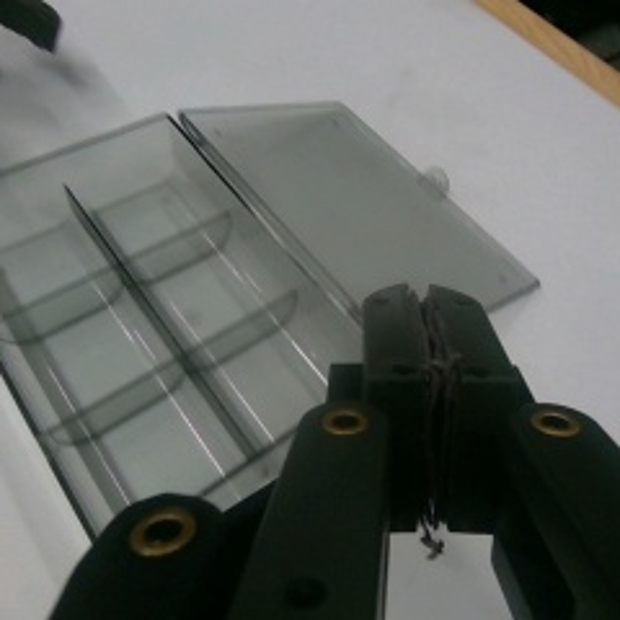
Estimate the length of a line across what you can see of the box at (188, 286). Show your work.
Real size ≈ 25.2 cm
Opposite edges: (12, 387), (407, 163)
Apparent size = √((407 - 12)² + (387 - 163)²) = 454 px
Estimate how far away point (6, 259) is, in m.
0.28
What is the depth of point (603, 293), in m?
0.33
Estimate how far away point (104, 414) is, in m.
0.24
